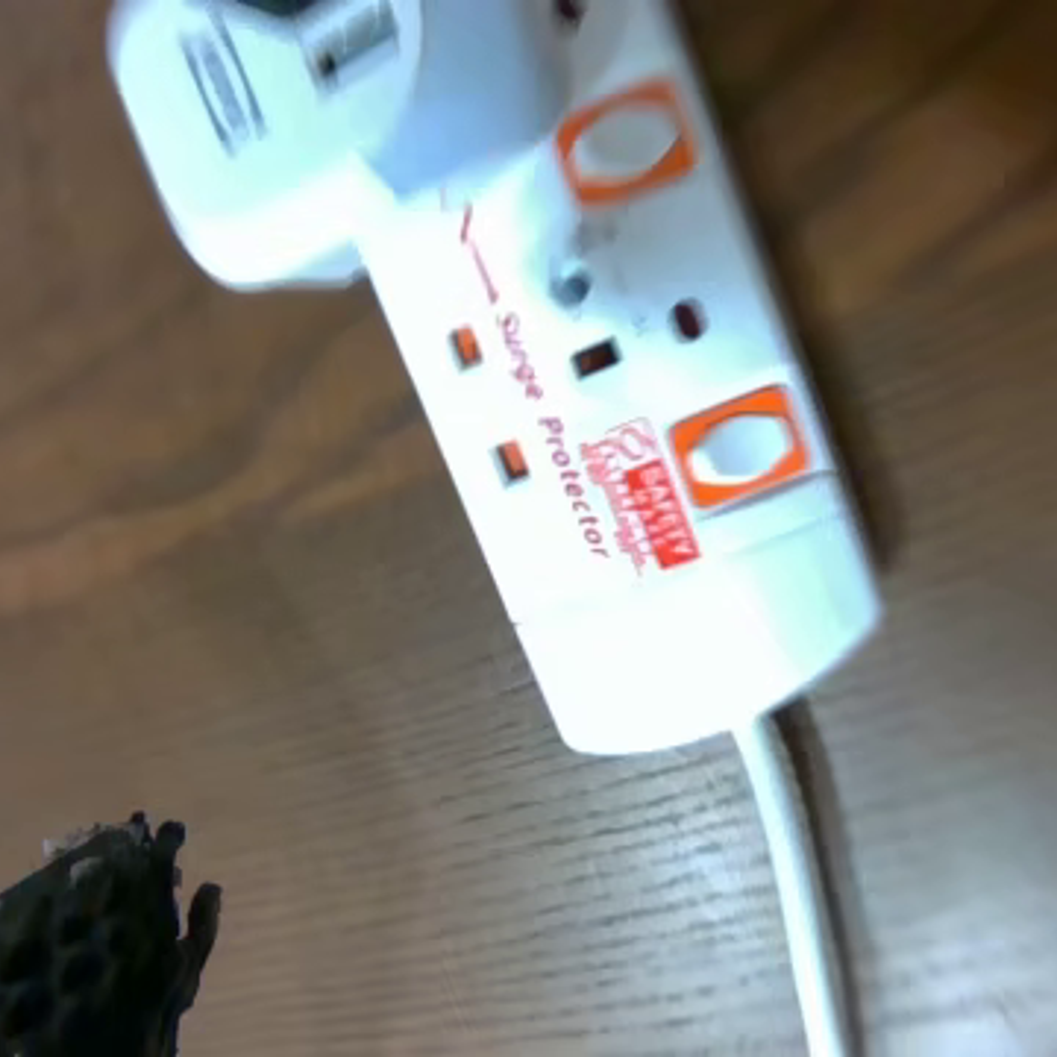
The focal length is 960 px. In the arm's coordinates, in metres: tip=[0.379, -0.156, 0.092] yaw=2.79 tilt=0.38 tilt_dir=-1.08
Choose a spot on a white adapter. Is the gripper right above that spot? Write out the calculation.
White adapter: pixel (462, 145)
Going straight down, the gripper lands at: (744, 650)
Error right in the picture ≈ -0.038 m
Error up in the picture ≈ 0.081 m
Picture right, in the arm's axes = (cos(yaw), sin(yaw)) = (cos(2.79), sin(2.79)) = (-0.939, 0.344)
Picture up, in the arm's axes = (-sin(yaw), cos(yaw)) = (-0.344, -0.939)
Move = error right × picture right + error up × picture up = -0.038 × (-0.939, 0.344) + 0.081 × (-0.344, -0.939) = (0.008, -0.089) m
New position = tip + move = (0.379, -0.156) + (0.008, -0.089) = (0.387, -0.245) m
Distance to move = √(0.008² + (-0.089)²) = 0.089 m
Lined up (within 0.02 m)? 0.089 ≥ 0.02, so no
